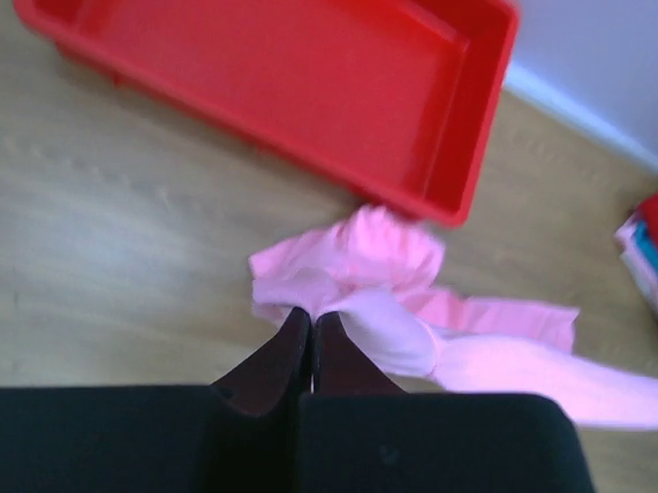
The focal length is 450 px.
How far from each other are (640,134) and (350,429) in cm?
81.6

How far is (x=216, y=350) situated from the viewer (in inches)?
17.40

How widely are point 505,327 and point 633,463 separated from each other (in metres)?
0.31

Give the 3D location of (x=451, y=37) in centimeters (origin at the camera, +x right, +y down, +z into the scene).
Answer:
(15.7, -26.9, 57.8)

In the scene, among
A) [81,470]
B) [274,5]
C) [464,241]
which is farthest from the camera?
[464,241]

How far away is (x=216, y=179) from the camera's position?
459 millimetres

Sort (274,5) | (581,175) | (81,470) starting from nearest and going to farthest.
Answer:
(81,470) < (274,5) < (581,175)

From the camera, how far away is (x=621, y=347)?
0.64 m

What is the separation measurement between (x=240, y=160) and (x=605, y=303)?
1.798 ft

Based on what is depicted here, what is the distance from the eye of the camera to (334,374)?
3.33 inches

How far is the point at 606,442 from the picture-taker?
0.61 meters

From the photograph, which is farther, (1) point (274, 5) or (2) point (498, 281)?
(2) point (498, 281)

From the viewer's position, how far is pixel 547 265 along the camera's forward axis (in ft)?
1.99

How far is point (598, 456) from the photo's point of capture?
1.988 feet

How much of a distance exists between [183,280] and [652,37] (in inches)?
23.29

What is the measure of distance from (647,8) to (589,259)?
0.32 m

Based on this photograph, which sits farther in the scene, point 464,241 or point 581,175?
point 581,175

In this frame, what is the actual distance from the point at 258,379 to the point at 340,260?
1.288 ft

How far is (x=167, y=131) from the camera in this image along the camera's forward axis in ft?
1.47

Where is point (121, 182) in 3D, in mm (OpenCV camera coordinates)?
(-196, -60, 427)

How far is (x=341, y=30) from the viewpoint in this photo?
526 mm

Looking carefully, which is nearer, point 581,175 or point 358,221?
point 358,221

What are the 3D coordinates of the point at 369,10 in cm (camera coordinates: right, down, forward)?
(4.8, -28.2, 54.1)
